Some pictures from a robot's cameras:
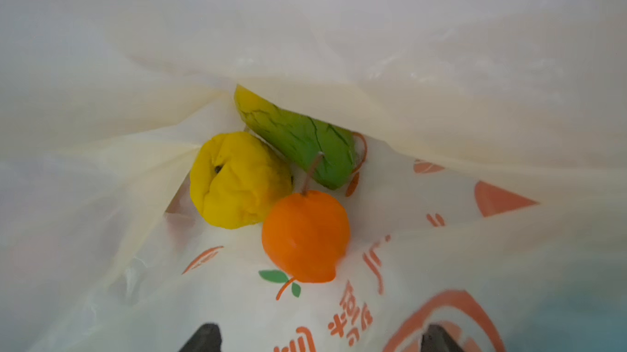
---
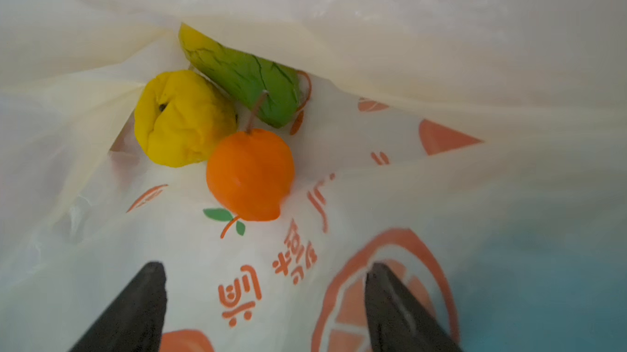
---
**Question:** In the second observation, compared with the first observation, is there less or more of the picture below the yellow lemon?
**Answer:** more

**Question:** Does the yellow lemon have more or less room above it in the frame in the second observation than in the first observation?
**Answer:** less

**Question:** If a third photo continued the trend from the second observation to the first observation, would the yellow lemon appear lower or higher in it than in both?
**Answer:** lower

